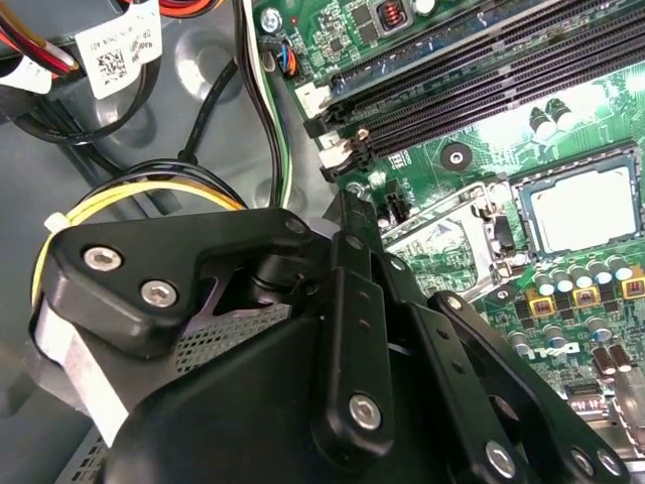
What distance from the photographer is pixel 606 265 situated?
17.2 cm

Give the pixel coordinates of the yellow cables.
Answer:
(130, 190)

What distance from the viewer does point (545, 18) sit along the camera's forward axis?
0.402 feet

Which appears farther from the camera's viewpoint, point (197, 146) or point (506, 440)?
point (197, 146)

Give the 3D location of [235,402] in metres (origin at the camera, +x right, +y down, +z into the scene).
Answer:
(-0.014, 0.026, 0.062)

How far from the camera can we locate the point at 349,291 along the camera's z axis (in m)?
0.095

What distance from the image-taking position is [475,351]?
10.9cm

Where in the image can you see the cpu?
(582,209)

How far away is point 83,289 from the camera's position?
2.66 inches

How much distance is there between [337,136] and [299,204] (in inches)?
1.90

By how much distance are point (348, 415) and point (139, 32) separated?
0.288 feet

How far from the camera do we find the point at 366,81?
120 millimetres

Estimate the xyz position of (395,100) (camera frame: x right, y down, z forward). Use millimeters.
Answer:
(28, -53, 150)

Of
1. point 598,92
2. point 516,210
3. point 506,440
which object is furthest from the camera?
point 516,210

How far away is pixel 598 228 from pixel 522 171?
0.124 ft

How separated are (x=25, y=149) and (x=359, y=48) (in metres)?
0.144

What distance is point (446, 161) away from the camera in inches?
6.30

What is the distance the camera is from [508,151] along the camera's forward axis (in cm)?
15.3

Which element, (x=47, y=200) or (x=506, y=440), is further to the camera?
(x=47, y=200)
